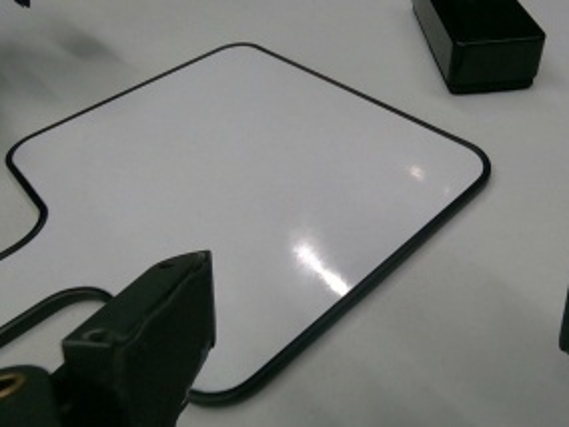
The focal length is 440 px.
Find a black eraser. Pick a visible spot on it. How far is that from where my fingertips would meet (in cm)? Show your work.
Where the fingertips would meet: at (378, 265), depth: about 11.2 cm
Black eraser: at (483, 35), depth: about 22.6 cm
Forward = object depth - fingertip depth = 22.6 - 11.2 = 11.4 cm
Right of the fingertips: about 6.4 cm
Down from the fingertips: about -11.4 cm
Distance = sqrt(forward^2 + right^2 + down^2) = sqrt(11.4^2 + 6.4^2 + (-11.4)^2) = 17.3 cm
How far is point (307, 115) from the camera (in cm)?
23.2
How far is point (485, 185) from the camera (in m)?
0.190
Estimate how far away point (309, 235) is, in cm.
17.7
